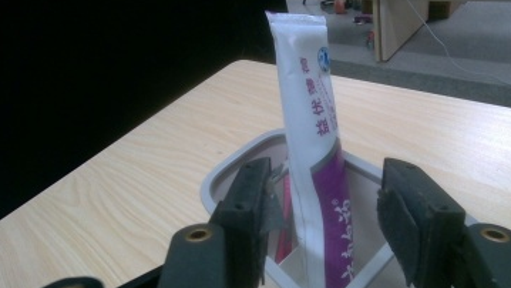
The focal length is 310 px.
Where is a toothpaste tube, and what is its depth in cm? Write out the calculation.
Location: (316, 163)
Endpoints: (290, 157), (341, 151)
Size in pixels = √((341 − 290)² + (157 − 151)²) = 51 px
Physical size ≈ 2.7 cm
Distance from the camera = focal length × physical size ÷ size in pixels = 310 × 2.7 ÷ 51 = 16.4 cm
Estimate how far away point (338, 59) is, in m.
1.797
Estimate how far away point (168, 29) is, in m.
0.833
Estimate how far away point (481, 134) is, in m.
0.320
